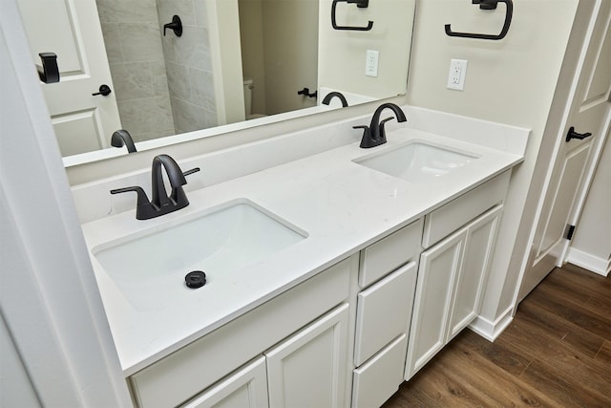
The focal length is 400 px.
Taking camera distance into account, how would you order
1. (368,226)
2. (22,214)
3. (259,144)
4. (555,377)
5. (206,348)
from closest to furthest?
1. (22,214)
2. (206,348)
3. (368,226)
4. (259,144)
5. (555,377)

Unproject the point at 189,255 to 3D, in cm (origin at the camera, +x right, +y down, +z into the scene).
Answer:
(-33, 15, 113)

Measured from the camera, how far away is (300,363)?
3.34ft

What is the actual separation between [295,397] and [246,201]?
1.85 feet

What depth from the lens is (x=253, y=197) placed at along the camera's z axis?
3.97 feet

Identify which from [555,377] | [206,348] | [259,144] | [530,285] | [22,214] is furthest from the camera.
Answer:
[530,285]

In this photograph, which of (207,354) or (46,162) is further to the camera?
(207,354)

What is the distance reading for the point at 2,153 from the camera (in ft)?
1.16

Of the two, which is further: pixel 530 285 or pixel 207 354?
pixel 530 285

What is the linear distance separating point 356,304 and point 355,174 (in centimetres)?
47

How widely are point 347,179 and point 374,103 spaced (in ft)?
1.96

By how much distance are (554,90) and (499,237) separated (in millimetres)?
642

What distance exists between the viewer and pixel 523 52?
4.86 ft

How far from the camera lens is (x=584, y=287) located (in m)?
2.25

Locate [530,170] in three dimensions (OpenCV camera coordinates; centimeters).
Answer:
(90, -13, 159)

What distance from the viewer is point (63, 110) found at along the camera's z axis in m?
1.02

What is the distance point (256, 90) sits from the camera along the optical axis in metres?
1.37

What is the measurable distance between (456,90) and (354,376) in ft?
4.05

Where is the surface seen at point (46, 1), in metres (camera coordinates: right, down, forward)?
(-0.60, -0.47, 0.92)

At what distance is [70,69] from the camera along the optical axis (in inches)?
40.0

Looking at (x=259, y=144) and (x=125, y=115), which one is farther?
(x=259, y=144)

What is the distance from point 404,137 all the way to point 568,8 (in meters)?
0.72

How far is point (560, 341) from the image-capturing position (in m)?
1.88
